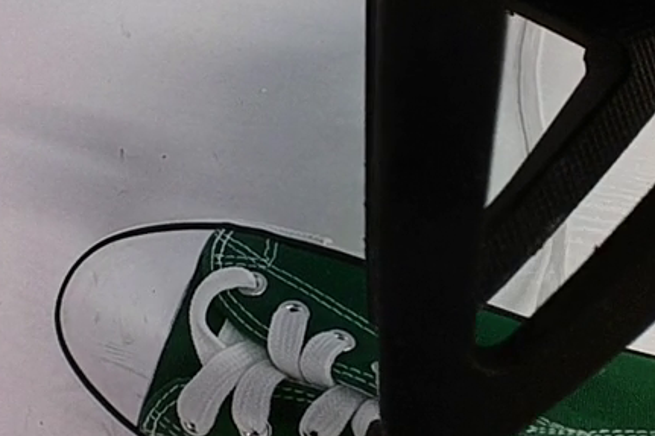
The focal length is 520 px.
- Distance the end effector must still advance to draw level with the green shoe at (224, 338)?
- 4.5 cm
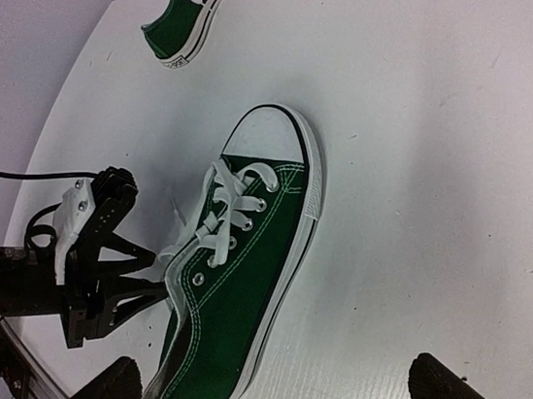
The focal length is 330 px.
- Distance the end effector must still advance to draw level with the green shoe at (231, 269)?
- 13.0 cm
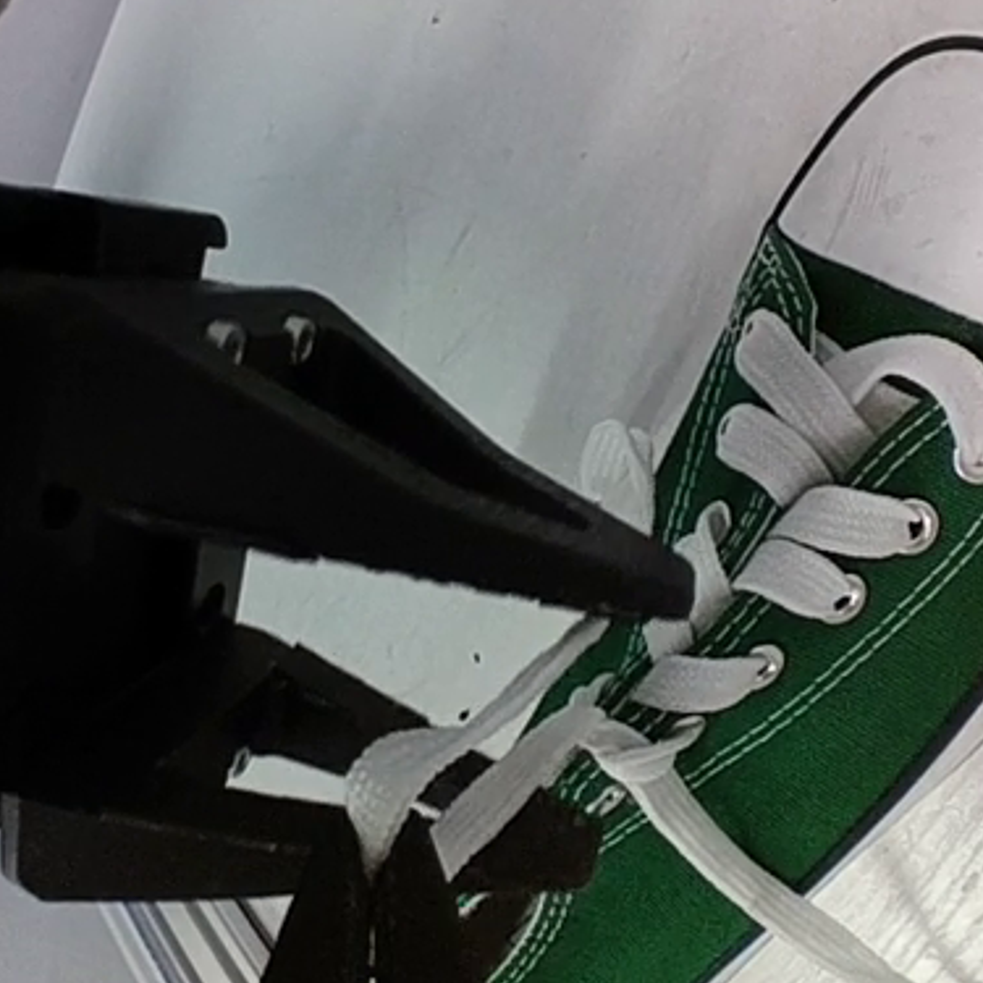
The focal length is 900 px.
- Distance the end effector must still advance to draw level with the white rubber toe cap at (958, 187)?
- 6.7 cm
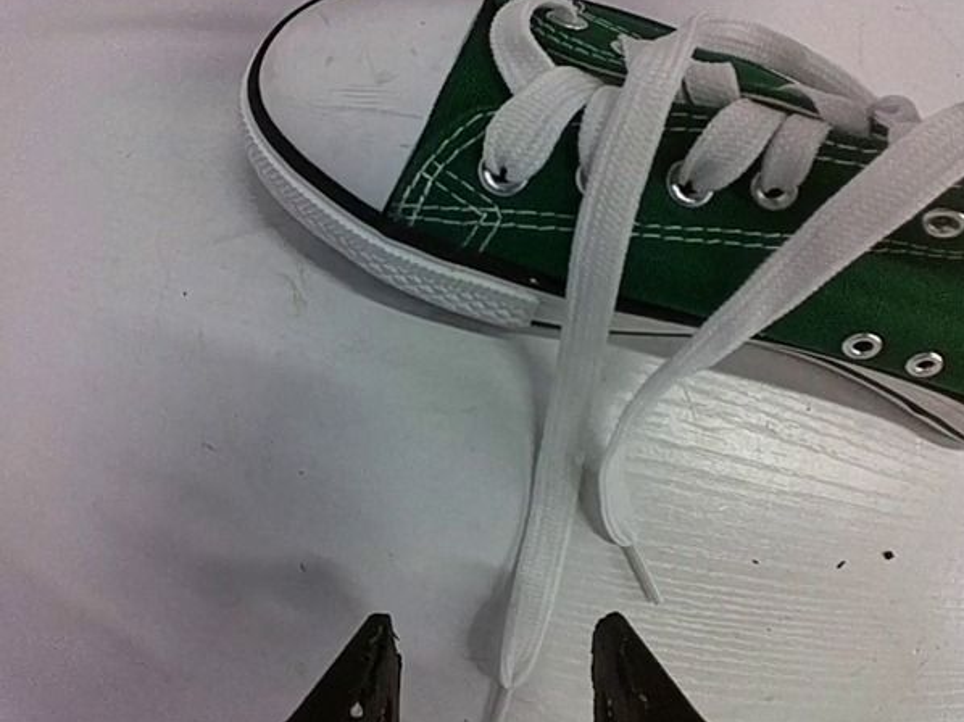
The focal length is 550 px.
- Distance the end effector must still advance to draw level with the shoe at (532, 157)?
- 3.7 cm
